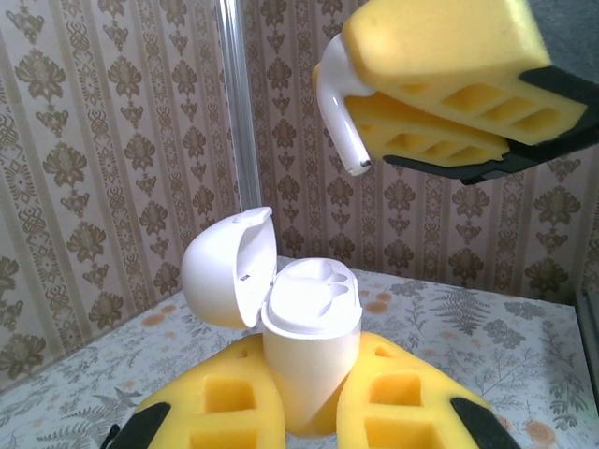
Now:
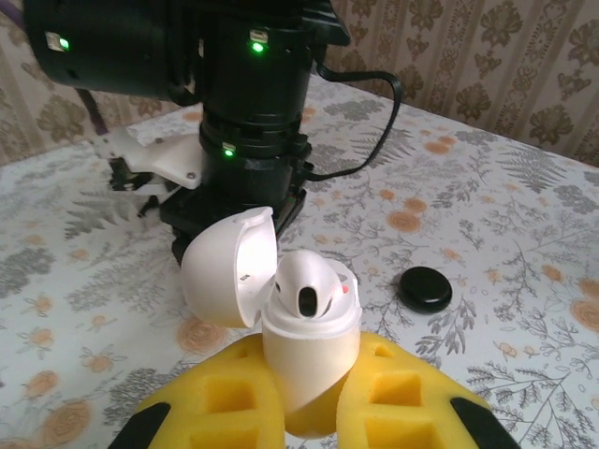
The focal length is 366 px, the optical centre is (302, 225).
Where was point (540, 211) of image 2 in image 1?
[476, 355]
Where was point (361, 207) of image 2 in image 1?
hidden
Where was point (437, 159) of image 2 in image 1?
[379, 319]
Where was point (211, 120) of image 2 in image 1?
moved
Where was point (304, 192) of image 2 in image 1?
hidden
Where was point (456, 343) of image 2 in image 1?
out of view
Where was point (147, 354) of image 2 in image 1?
out of view
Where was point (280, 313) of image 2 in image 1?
moved
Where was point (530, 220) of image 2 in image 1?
[469, 366]
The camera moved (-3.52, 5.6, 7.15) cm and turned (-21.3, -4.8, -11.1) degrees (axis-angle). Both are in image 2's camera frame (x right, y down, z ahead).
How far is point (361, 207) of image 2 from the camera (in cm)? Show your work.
In image 1: hidden, so can't triangulate
Depth ≈ 45.4 cm
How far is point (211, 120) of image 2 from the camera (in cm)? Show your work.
In image 1: it moved, so can't triangulate
Depth ≈ 19.5 cm
